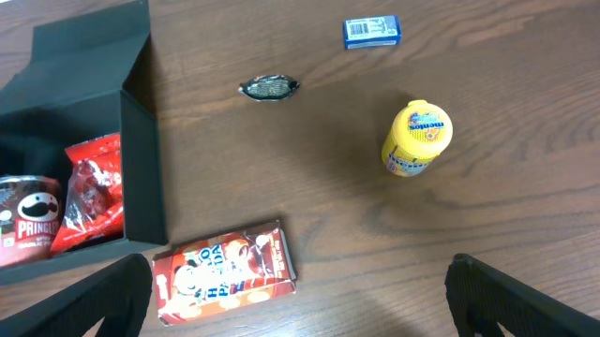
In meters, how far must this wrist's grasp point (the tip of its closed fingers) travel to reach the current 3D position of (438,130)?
0.249

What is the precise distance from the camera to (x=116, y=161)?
36.8 centimetres

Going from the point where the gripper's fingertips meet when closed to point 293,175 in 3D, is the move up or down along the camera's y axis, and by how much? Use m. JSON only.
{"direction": "up", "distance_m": 0.024}

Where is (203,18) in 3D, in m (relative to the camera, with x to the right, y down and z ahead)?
(-0.150, -0.240, 0.487)

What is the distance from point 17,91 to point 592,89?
0.740m

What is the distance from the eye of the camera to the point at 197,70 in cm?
45.4

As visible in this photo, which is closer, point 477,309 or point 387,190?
point 477,309

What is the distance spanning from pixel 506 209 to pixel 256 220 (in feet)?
0.966

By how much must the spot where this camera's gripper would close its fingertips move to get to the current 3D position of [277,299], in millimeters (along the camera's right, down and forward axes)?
(-21, 114, 247)

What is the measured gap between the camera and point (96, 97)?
35.3cm

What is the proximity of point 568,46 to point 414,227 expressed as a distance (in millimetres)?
337

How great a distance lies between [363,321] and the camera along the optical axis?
32.6 centimetres

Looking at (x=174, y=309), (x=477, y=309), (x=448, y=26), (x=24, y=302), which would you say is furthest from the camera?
(x=448, y=26)

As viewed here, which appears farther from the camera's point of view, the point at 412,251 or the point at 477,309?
the point at 412,251

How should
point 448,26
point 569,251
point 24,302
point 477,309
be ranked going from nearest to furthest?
1. point 477,309
2. point 569,251
3. point 24,302
4. point 448,26

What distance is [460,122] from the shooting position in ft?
1.280

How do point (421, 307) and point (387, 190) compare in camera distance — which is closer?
point (421, 307)

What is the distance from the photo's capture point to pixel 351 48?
1.441 ft

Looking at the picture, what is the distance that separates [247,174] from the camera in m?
0.393

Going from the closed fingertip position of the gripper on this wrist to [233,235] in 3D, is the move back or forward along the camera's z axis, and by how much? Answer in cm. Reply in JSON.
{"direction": "forward", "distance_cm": 23.6}

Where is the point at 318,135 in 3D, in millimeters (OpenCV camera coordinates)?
(28, -42, 402)

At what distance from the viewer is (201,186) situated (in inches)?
15.48

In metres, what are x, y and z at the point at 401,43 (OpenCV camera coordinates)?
(0.151, -0.179, 0.437)

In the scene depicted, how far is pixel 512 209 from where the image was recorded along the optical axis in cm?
35.0

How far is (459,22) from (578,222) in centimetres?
30.2

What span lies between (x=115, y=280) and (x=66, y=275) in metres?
0.394

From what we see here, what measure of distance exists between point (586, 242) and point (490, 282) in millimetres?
374
